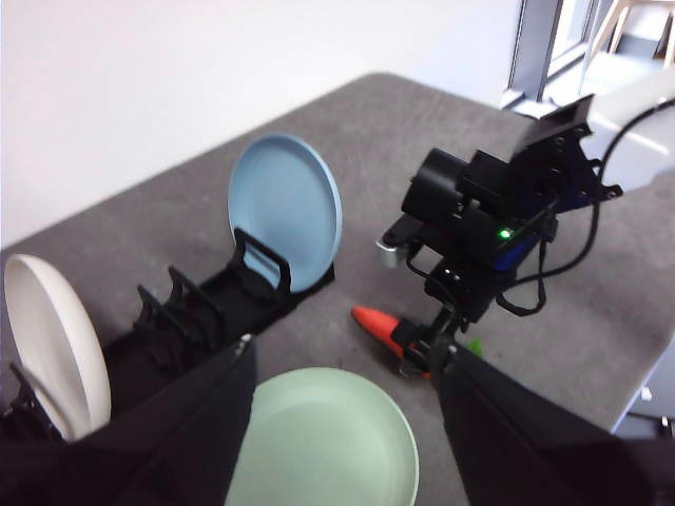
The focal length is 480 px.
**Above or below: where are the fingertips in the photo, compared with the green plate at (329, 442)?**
Above.

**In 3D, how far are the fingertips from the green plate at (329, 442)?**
37.8 cm.

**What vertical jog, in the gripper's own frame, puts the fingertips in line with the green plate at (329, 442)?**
26.9 cm down.

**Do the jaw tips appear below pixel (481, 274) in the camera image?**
Yes.

